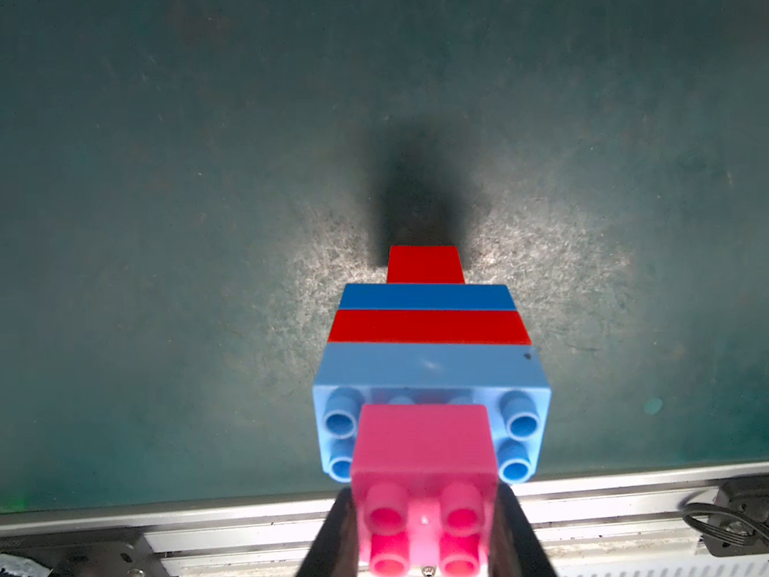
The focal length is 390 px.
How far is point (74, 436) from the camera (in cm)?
23.7
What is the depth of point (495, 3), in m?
0.144
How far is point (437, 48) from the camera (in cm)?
15.0
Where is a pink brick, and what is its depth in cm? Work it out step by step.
Location: (422, 460)
Endpoints: (352, 491), (496, 491)
Apparent size = 496 − 352 = 144 px
True size ≈ 3.1 cm
Depth = focal length × true size ÷ apparent size = 390 × 3.1 ÷ 144 = 8.4 cm
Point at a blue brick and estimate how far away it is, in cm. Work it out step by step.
Location: (365, 296)
Endpoints: (342, 296), (511, 297)
Apparent size = √((511 − 342)² + (297 − 296)²) = 169 px
True size ≈ 5.7 cm
Depth = focal length × true size ÷ apparent size = 390 × 5.7 ÷ 169 = 13.2 cm
